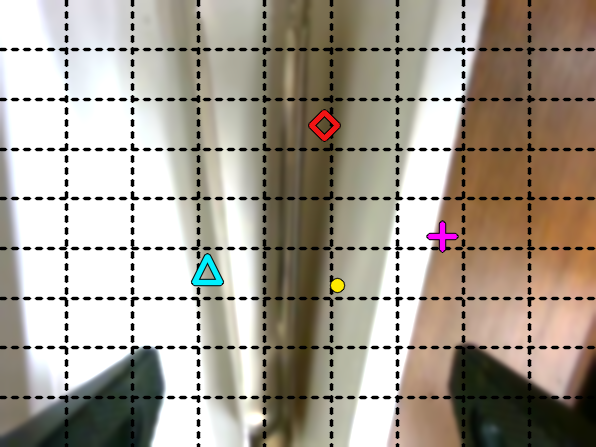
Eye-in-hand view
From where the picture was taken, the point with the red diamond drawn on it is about 6 inches away.
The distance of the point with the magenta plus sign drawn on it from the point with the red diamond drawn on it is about 4 inches.
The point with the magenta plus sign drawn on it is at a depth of 8 inches.
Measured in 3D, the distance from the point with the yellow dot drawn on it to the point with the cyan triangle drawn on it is 2 inches.
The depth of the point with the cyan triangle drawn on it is 6 inches.
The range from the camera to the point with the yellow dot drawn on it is 6 inches.
